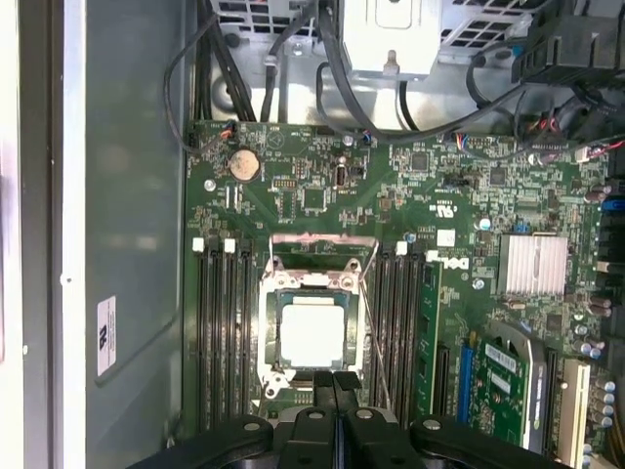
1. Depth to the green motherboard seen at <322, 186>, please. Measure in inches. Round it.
Roughly 11 inches.
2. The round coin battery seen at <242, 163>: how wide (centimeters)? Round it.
Roughly 2 centimeters.
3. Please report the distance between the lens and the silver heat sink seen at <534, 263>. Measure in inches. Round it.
Roughly 11 inches.
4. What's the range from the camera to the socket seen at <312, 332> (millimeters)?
Roughly 272 millimeters.
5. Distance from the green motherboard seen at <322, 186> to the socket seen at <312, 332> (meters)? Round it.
Roughly 0.10 meters.
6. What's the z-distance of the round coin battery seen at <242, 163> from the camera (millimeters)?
Roughly 263 millimeters.
